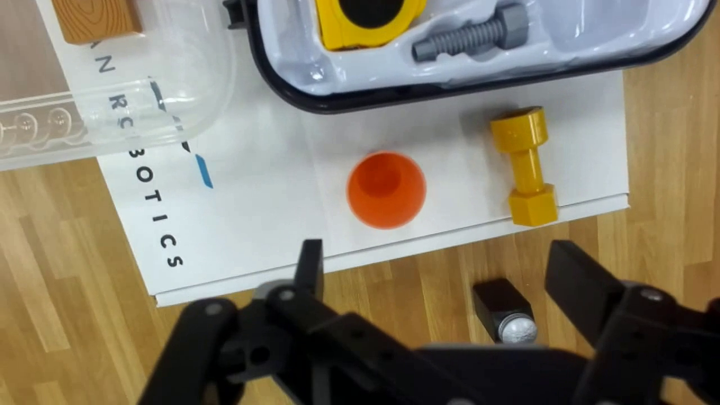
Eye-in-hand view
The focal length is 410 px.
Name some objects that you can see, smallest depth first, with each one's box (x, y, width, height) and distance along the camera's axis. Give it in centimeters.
- gray plastic bolt: [412, 3, 117, 59], 19.1 cm
- yellow plastic bolt: [490, 107, 68, 120], 23.1 cm
- clear plastic container: [0, 0, 236, 170], 24.7 cm
- orange cup: [346, 151, 80, 79], 26.1 cm
- white cardboard box: [98, 32, 530, 273], 26.8 cm

